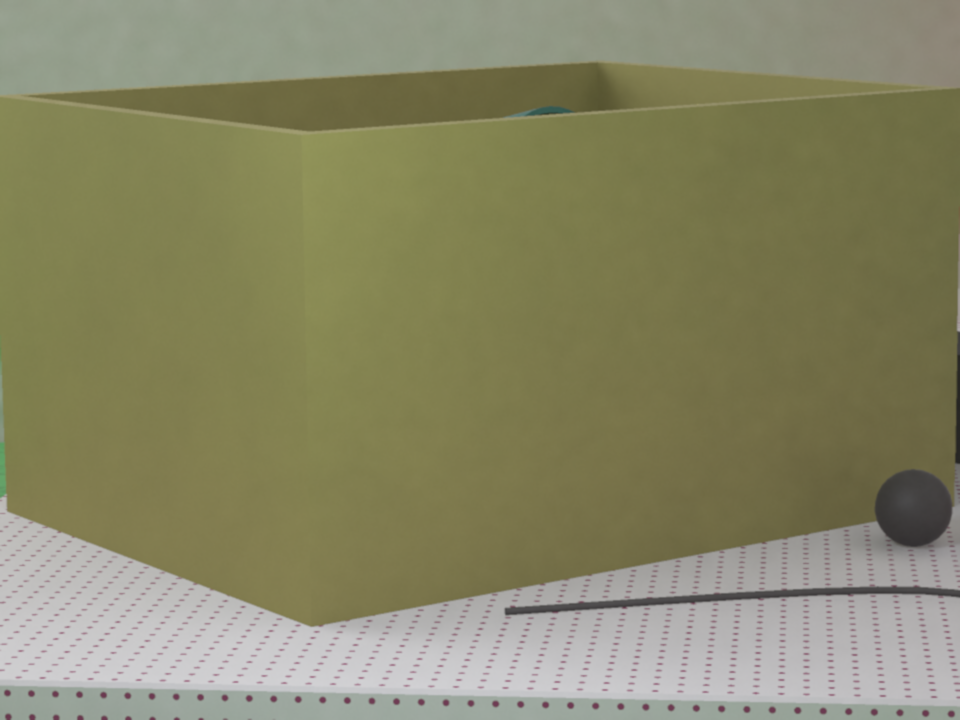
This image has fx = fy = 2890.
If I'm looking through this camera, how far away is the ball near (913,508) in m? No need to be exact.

1.4

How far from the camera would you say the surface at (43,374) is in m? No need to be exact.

1.5

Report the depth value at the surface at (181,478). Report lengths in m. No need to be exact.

1.4

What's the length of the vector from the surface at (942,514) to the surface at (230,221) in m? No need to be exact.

0.4

